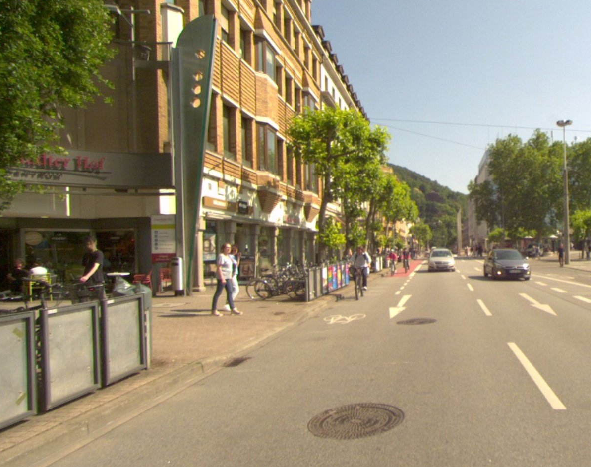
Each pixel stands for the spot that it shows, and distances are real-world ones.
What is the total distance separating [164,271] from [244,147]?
677 cm

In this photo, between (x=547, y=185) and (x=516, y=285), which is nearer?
(x=516, y=285)

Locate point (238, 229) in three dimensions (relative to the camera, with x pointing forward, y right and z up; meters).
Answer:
(20.76, -2.10, 0.13)

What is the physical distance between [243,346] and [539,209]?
58700mm

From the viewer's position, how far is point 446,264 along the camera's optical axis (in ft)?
88.5

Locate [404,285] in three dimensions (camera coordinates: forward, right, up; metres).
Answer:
(19.34, 4.80, -2.28)

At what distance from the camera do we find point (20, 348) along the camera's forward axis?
15.8 ft

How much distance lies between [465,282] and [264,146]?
37.0 ft

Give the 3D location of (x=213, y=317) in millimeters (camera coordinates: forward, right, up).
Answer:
(11098, -1658, -1886)

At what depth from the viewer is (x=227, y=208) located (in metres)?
19.3

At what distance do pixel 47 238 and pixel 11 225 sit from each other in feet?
13.5

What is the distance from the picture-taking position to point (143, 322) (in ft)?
21.5

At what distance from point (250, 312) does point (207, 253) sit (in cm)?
692

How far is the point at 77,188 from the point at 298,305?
24.2 feet

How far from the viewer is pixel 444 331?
8.30 meters

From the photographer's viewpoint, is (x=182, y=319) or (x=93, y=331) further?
(x=182, y=319)

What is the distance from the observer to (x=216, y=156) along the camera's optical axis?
1867cm

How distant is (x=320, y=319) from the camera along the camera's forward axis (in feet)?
38.1

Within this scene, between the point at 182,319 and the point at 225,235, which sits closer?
the point at 182,319

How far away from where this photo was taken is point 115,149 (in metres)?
16.1

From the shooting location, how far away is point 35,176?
1551cm

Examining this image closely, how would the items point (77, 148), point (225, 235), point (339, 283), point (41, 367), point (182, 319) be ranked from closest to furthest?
point (41, 367) → point (182, 319) → point (77, 148) → point (339, 283) → point (225, 235)

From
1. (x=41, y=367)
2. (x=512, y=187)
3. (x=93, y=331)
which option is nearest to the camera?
(x=41, y=367)
